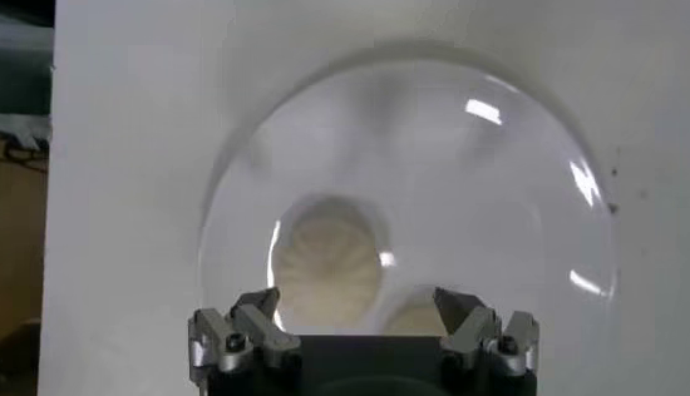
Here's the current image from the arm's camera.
If you stretched a string from pixel (331,159) straight to pixel (679,252), how long would it be?

about 11.9 inches

distance camera pixel (331,159)

about 12.4 inches

How far from the camera would you say pixel (589,244) is?

about 13.1 inches

Give me the range from the camera to pixel (90,302).

about 12.3 inches

How far off is pixel (589,244) from pixel (355,58)?

about 9.4 inches

Tell me the distance between the camera and pixel (355,58).

about 12.4 inches

What's the camera depth reading for pixel (679,252)?

about 13.6 inches

Depth to pixel (168,370), please.

about 12.5 inches

